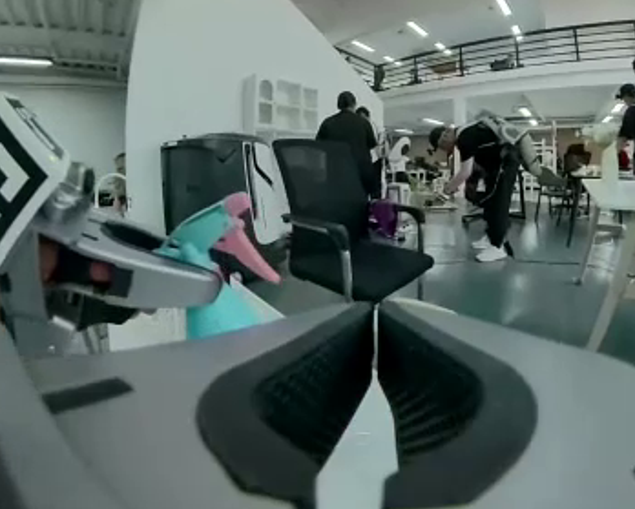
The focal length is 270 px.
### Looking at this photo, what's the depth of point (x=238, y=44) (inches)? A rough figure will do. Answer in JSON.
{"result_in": 99}

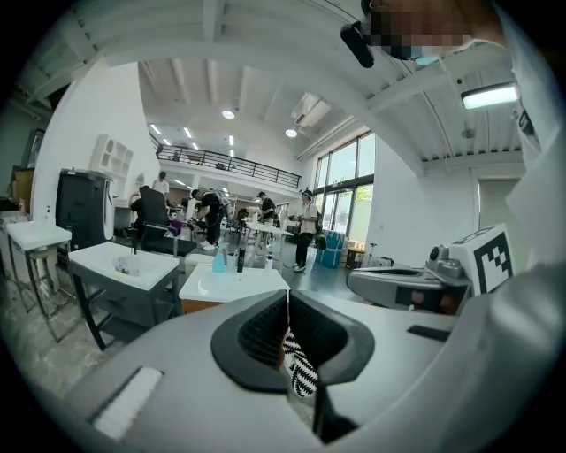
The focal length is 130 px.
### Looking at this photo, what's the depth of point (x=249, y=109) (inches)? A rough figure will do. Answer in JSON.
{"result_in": 192}

